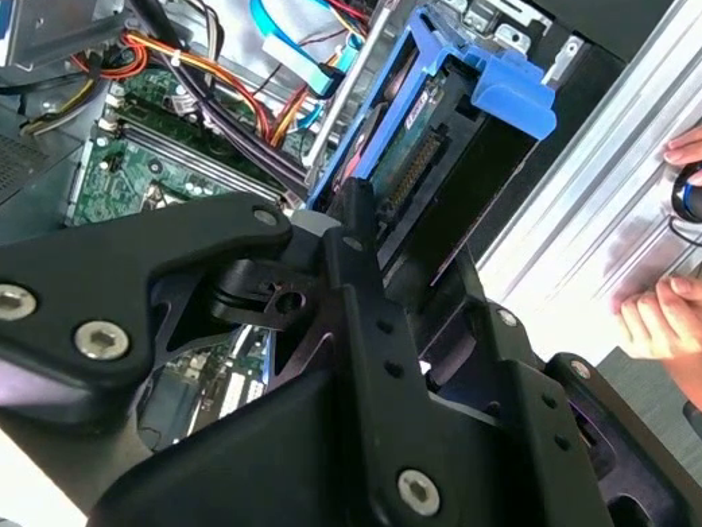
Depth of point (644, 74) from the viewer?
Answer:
roughly 40.0 centimeters
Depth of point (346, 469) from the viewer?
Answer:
roughly 6.9 centimeters
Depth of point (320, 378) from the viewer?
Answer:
roughly 8.5 centimeters
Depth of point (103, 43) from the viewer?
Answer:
roughly 36.1 centimeters
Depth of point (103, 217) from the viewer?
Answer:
roughly 45.5 centimeters
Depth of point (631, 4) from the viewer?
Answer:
roughly 21.9 centimeters
